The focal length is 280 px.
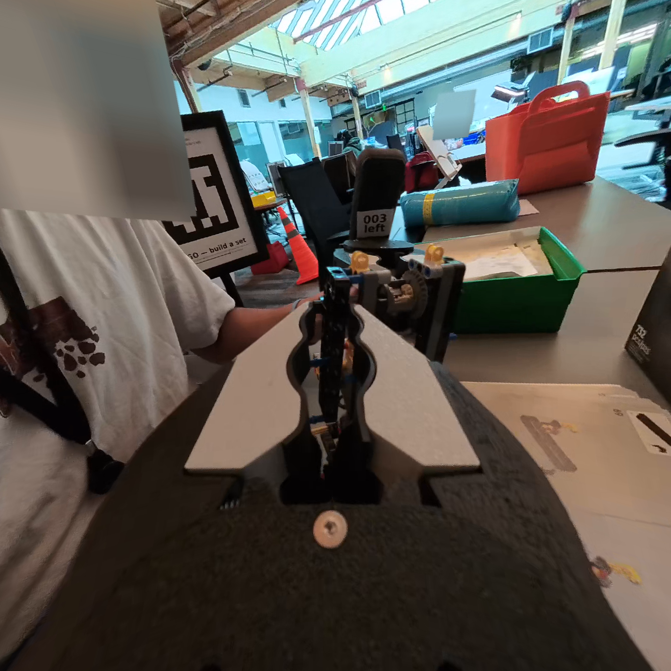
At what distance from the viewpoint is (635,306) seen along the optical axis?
43.6 centimetres

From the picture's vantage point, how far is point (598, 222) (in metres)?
0.726

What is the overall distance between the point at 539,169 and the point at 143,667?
140.1cm

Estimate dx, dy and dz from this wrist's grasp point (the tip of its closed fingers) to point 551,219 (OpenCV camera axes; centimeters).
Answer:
(62.6, -32.0, 66.4)

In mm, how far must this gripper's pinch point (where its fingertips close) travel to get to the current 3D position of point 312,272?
2725

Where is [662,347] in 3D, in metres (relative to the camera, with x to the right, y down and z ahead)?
(0.355, 0.013, 0.306)

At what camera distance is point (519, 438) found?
30.2 centimetres

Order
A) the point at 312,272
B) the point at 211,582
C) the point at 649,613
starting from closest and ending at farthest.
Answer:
the point at 211,582 < the point at 649,613 < the point at 312,272

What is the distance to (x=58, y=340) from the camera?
26.6 cm

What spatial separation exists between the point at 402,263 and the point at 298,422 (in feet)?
0.647

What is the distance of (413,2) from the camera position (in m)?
4.872

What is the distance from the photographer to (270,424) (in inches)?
2.88

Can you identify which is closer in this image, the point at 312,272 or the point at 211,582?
the point at 211,582

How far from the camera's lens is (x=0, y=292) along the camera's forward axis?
23.6cm

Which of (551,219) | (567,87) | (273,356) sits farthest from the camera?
(567,87)

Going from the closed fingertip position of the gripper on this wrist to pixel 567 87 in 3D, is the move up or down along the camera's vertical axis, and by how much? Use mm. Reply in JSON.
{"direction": "up", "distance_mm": 794}

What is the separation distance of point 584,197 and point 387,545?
1.278 meters

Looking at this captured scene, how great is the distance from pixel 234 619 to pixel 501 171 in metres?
1.452

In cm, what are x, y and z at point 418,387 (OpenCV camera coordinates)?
(2.5, 1.6, 8.5)

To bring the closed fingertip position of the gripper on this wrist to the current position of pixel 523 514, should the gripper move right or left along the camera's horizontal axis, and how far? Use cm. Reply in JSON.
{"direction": "right", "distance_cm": 3.8}

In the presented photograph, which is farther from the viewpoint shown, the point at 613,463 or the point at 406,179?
the point at 406,179

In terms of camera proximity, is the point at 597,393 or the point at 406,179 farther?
the point at 406,179

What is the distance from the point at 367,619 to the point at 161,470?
0.050 m

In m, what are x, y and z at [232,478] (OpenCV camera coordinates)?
(-0.023, 0.032, 0.062)

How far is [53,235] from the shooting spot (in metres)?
0.267

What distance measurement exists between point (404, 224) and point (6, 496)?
3.818 ft

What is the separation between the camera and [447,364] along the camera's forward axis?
1.394 ft
